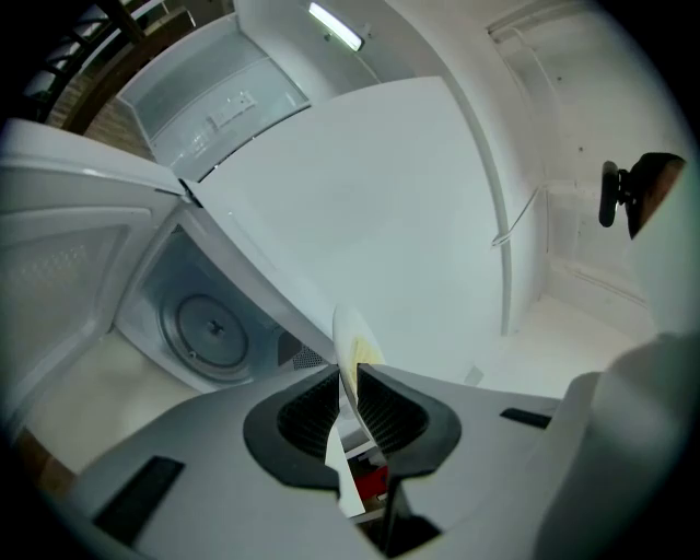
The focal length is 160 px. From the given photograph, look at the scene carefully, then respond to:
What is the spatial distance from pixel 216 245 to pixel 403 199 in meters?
0.645

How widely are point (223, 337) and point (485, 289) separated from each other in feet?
4.576

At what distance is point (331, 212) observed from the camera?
54.2 centimetres

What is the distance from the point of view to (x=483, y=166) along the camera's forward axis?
0.666 meters

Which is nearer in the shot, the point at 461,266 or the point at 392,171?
the point at 392,171

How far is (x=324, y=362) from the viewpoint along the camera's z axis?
0.871ft

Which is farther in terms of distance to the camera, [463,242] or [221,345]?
[463,242]

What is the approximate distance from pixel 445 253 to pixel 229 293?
35.34 inches

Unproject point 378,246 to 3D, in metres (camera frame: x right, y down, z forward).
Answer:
(0.116, -0.136, 0.634)

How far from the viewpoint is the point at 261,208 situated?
1.548ft

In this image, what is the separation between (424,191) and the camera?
616 millimetres

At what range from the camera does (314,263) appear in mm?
580

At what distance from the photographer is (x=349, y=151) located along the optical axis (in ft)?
1.601

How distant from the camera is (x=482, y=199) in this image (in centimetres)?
72.8

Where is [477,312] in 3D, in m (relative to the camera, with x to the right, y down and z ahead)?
(0.939, 0.228, 1.026)

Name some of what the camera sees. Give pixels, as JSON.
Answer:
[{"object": "plate", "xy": [352, 342]}]

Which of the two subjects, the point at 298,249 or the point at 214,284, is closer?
the point at 214,284

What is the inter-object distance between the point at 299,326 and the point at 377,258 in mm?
503
